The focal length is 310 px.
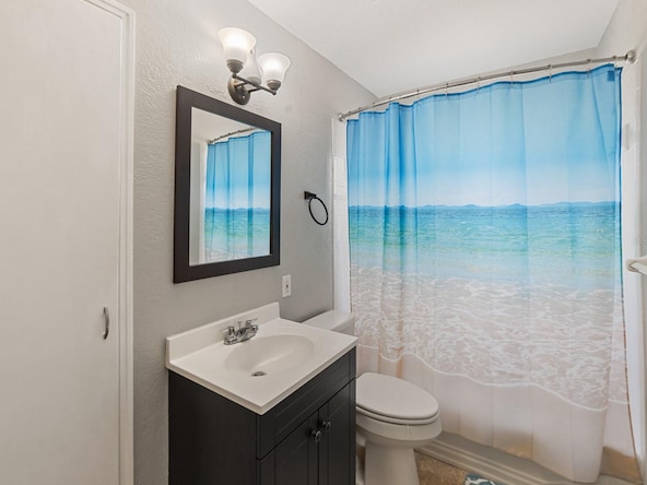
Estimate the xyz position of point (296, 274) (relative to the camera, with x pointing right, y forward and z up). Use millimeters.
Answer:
(-151, 1732, -181)

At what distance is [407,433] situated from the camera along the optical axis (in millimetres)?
1440

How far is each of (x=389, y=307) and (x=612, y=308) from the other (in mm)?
1022

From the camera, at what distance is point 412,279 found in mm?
1806

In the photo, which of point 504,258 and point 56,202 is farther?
point 504,258

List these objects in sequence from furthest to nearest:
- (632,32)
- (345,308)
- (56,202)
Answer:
1. (345,308)
2. (632,32)
3. (56,202)

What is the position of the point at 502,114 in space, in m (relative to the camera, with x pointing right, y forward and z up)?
(0.90, 1.52, 0.64)

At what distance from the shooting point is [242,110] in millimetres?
1381

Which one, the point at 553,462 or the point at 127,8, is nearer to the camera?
the point at 127,8

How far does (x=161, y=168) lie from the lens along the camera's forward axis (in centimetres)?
111

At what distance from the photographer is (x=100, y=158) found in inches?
37.0

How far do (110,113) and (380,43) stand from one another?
1433mm

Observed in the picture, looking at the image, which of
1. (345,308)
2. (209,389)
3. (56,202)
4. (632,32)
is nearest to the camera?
(56,202)

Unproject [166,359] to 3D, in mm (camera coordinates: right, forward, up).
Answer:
(-583, 1143, -437)

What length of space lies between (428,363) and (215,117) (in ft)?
5.57

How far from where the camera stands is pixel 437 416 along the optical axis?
152 centimetres

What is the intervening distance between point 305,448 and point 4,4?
1.57 meters

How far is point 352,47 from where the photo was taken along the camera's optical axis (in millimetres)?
1750

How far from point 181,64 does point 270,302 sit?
110 centimetres

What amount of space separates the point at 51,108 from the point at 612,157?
2.04 meters

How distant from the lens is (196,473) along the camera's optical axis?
3.59 feet

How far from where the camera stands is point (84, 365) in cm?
94

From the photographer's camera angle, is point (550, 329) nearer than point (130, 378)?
No
